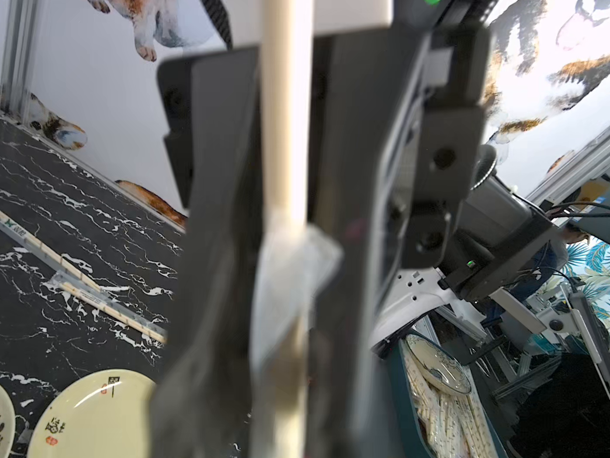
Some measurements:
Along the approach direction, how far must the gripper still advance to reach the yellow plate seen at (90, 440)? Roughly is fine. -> ~5 in
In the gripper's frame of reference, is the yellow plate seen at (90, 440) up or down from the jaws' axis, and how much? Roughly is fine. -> Down by 10 in
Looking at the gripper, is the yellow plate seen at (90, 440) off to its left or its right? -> Left
